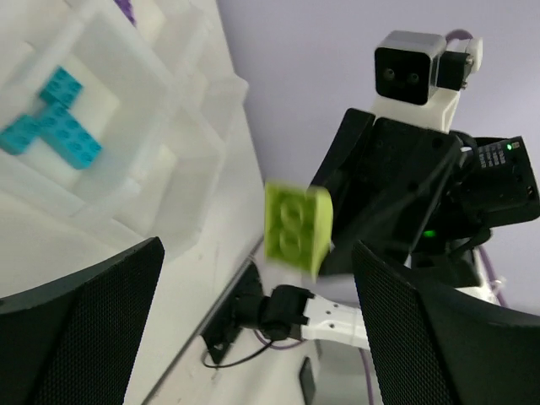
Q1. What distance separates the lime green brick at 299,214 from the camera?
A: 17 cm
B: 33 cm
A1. A

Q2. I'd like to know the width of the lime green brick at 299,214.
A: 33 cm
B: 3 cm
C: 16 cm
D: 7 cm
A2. B

